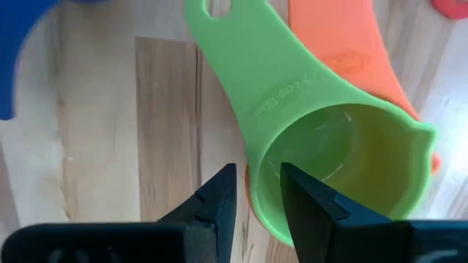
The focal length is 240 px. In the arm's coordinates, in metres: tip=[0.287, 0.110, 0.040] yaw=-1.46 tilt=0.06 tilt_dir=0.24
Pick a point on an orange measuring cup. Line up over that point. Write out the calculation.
Orange measuring cup: at (358, 57)
Going straight down, the gripper lands at: (261, 172)
Offset right in the picture ~ 0.041 m
Offset up in the picture ~ 0.051 m
Picture right, in the arm's axes = (cos(yaw), sin(yaw)) = (cos(-1.46), sin(-1.46)) = (0.111, -0.994)
Picture up, in the arm's axes = (-sin(yaw), cos(yaw)) = (0.994, 0.111)
Move = offset right * picture right + offset up * picture up = 0.041 * (0.111, -0.994) + 0.051 * (0.994, 0.111) = (0.055, -0.035) m
Goal = tip + move = (0.287, 0.110) + (0.055, -0.035) = (0.342, 0.075) m
Length of the move = sqrt(0.055**2 + (-0.035)**2) = 0.065 m
Lined up to begin with (within 0.02 m)? 0.065 >= 0.02, so no
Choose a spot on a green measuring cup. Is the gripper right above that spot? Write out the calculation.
Green measuring cup: at (316, 125)
Going straight down, the gripper lands at: (261, 172)
Offset right in the picture ~ 0.035 m
Offset up in the picture ~ 0.013 m
Picture right, in the arm's axes = (cos(yaw), sin(yaw)) = (cos(-1.46), sin(-1.46)) = (0.111, -0.994)
Picture up, in the arm's axes = (-sin(yaw), cos(yaw)) = (0.994, 0.111)
Move = offset right * picture right + offset up * picture up = 0.035 * (0.111, -0.994) + 0.013 * (0.994, 0.111) = (0.017, -0.033) m
Goal = tip + move = (0.287, 0.110) + (0.017, -0.033) = (0.304, 0.077) m
Length of the move = sqrt(0.017**2 + (-0.033)**2) = 0.037 m
Lined up (within 0.02 m)? 0.037 >= 0.02, so no
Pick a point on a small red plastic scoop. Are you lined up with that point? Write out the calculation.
Small red plastic scoop: at (450, 12)
Going straight down, the gripper lands at: (261, 172)
Offset right in the picture ~ 0.110 m
Offset up in the picture ~ 0.077 m
Picture right, in the arm's axes = (cos(yaw), sin(yaw)) = (cos(-1.46), sin(-1.46)) = (0.111, -0.994)
Picture up, in the arm's axes = (-sin(yaw), cos(yaw)) = (0.994, 0.111)
Move = offset right * picture right + offset up * picture up = 0.110 * (0.111, -0.994) + 0.077 * (0.994, 0.111) = (0.089, -0.101) m
Goal = tip + move = (0.287, 0.110) + (0.089, -0.101) = (0.376, 0.009) m
Length of the move = sqrt(0.089**2 + (-0.101)**2) = 0.135 m
Lined up (within 0.02 m)? 0.135 >= 0.02, so no
